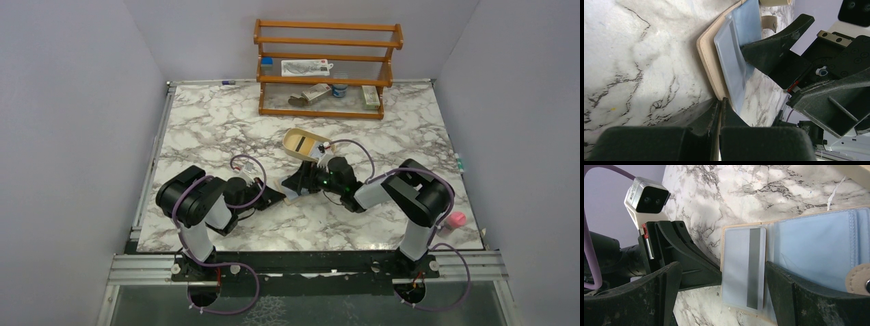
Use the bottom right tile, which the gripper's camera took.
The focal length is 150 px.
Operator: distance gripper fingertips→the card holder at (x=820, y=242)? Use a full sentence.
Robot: The separation between the fingertips and the card holder at (x=820, y=242) measures 9 centimeters.
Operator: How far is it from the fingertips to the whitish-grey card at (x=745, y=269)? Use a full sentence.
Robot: From the fingertips, the distance to the whitish-grey card at (x=745, y=269) comes to 3 centimeters.
